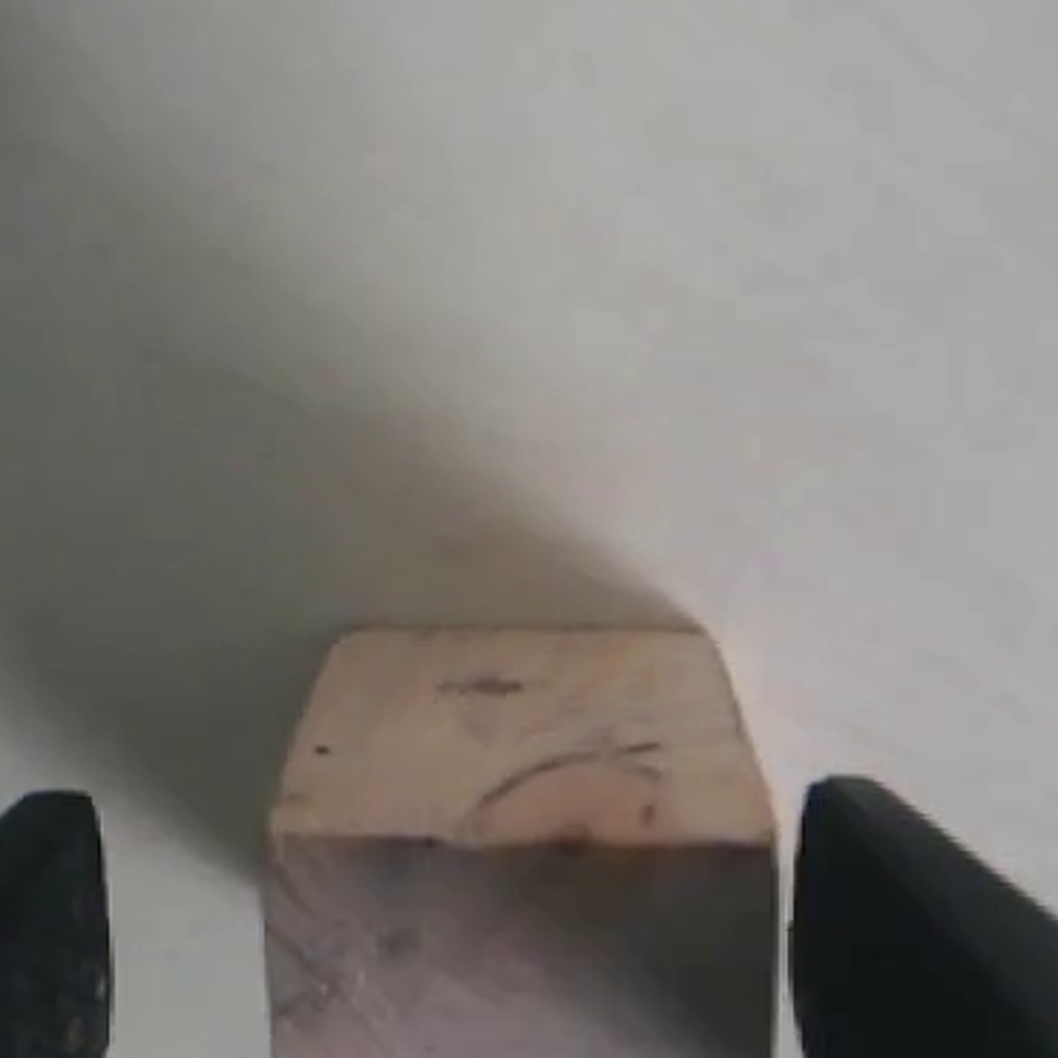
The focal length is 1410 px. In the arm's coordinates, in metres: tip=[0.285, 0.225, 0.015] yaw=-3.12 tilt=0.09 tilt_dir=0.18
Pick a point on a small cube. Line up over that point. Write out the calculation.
Small cube: pixel (527, 927)
Spot straight below the gripper: (450, 895)
Gap right in the picture ≈ 0.006 m
Gap up in the picture ≈ 0.006 m (measured parallel to the ground, though from here the point appears below the landing spot)
Picture right, in the arm's axes = (cos(yaw), sin(yaw)) = (cos(-3.12), sin(-3.12)) = (-1.000, -0.022)
Picture up, in the arm's axes = (-sin(yaw), cos(yaw)) = (0.022, -1.000)
Move = gap right * picture right + gap up * picture up = 0.006 * (-1.000, -0.022) + 0.006 * (0.022, -1.000) = (-0.006, -0.006) m
New position = tip + move = (0.285, 0.225) + (-0.006, -0.006) = (0.279, 0.219) m
Length of the move = sqrt((-0.006)^2 + (-0.006)^2) = 0.008 m
Lined up to begin with (within 0.02 m)? 0.008 < 0.02, so yes
